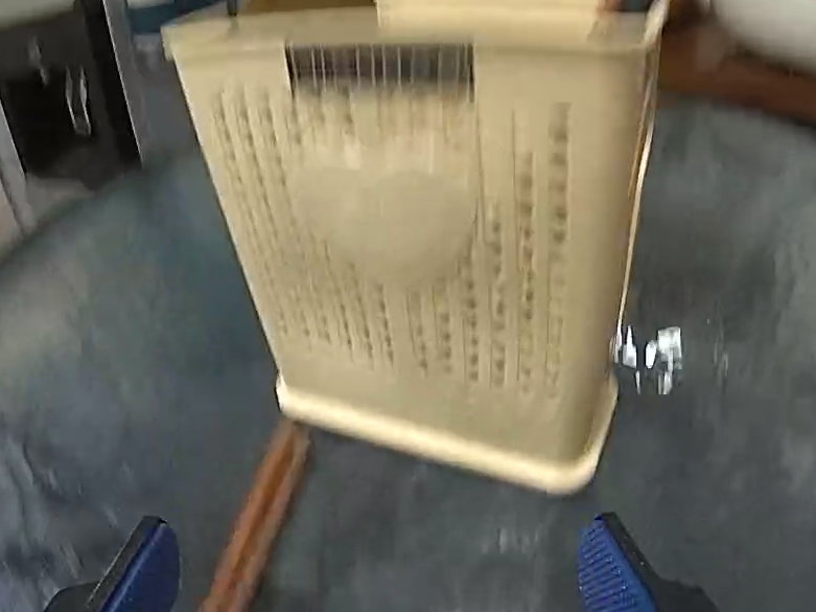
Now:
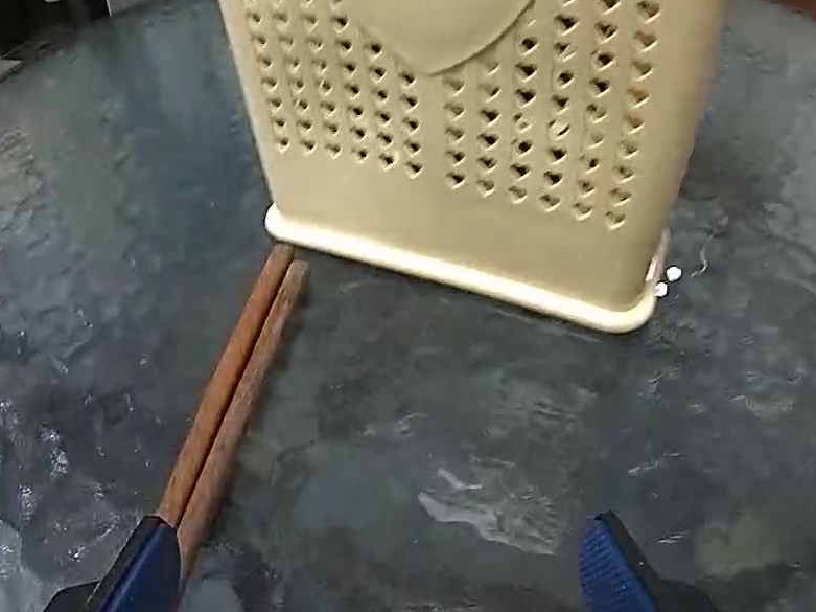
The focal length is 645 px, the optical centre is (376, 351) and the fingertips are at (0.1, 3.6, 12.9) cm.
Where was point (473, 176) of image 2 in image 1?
[436, 364]
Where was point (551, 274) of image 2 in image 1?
[506, 441]
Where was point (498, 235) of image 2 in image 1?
[461, 411]
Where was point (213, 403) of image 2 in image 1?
[237, 550]
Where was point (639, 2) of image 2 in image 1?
[552, 233]
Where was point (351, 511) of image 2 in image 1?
out of view
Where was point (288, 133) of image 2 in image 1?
[288, 323]
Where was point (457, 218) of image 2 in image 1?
[427, 396]
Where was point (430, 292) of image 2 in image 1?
[411, 456]
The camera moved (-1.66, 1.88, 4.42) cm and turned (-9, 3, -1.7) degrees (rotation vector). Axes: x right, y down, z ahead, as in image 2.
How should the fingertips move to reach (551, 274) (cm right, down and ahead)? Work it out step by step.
Same point in image 1: (506, 441)
Lens distortion: small
Corrected for the turn = (506, 441) rotated by (9, -3, 1.7) degrees = (469, 342)
Disparity in x = 469 − 551 = -82 px
Pixels from centre = 469 − 376 = 93 px
Depth = (focal length × move right − pixels from centre × move ahead) ÷ disparity = (645 × (-1.66) − 93 × 4.42) ÷ (-82) = (-1070.7 − 411.06) ÷ (-82) = -1481.76 ÷ (-82) = 18.1 cm
Right of the camera = (x − centre x) × depth ÷ focal length = (551 − 376) × 18.1 ÷ 645 = 4.9 cm
Down from the camera = (y − centre y) × depth ÷ focal length = (274 − 351) × 18.1 ÷ 645 = -2.2 cm
Offset = (right, down, depth) − fingertips = (4.9, -2.2, 18.1) − (0.1, 3.6, 12.9) = (4.8, -5.8, 5.2) cm
Between the fingers? no
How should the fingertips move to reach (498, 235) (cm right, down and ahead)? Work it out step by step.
Same point in image 1: (461, 411)
Lens distortion: small
Corrected for the turn = (461, 411) rotated by (9, -3, 1.7) degrees = (426, 311)
Disparity in y = 311 − 235 = 76 px
Pixels from centre = 311 − 351 = -40 px
Depth = (focal length × move down − pixels from centre × move ahead) ÷ disparity = (645 × 1.88 − (-40) × 4.42) ÷ 76 = (1212.6 − (-176.8)) ÷ 76 = 1389.4 ÷ 76 = 18.3 cm
Right of the camera = (x − centre x) × depth ÷ focal length = (498 − 376) × 18.3 ÷ 645 = 3.5 cm
Down from the camera = (y − centre y) × depth ÷ focal length = (235 − 351) × 18.3 ÷ 645 = -3.3 cm
Offset = (right, down, depth) − fingertips = (3.5, -3.3, 18.3) − (0.1, 3.6, 12.9) = (3.4, -6.9, 5.4) cm
Between the fingers? no
